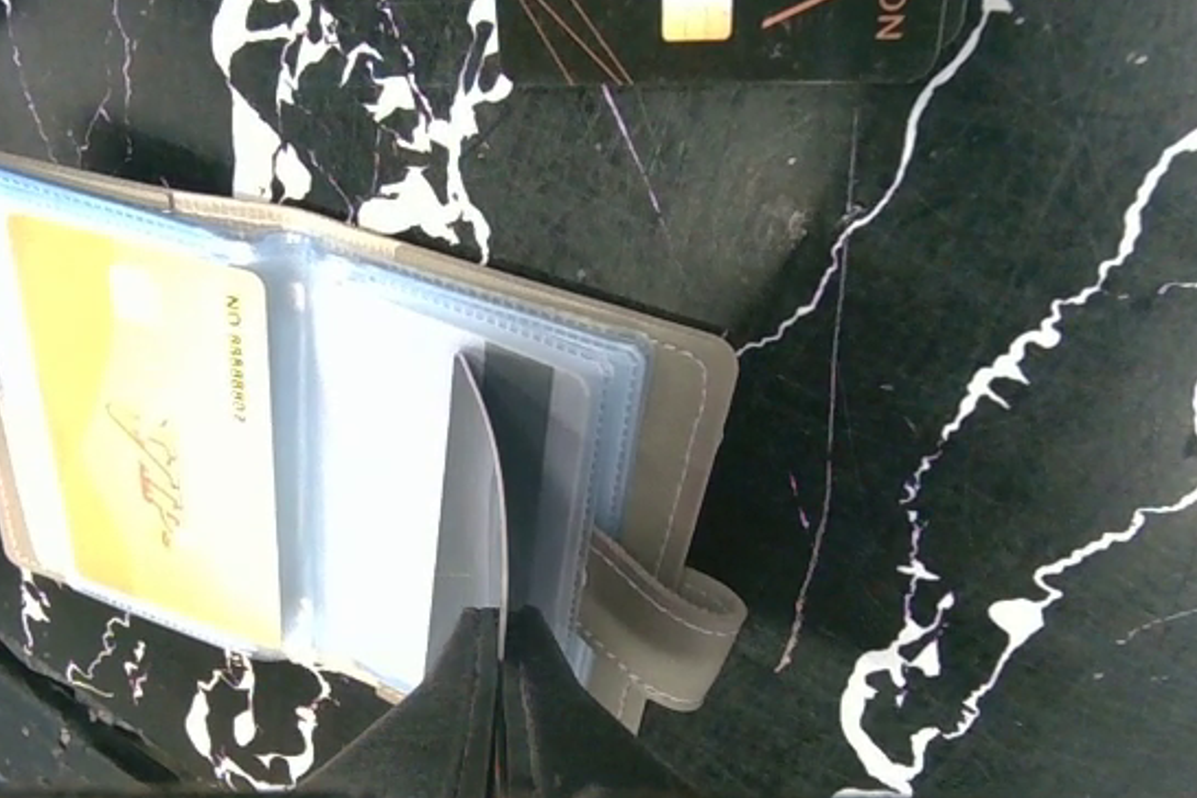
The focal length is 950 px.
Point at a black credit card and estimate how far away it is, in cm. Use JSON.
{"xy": [599, 23], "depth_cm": 11.7}
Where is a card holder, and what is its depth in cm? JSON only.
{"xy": [632, 384], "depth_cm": 14.6}
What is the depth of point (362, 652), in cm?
20.0
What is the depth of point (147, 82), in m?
0.17
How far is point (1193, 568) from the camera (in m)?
0.12
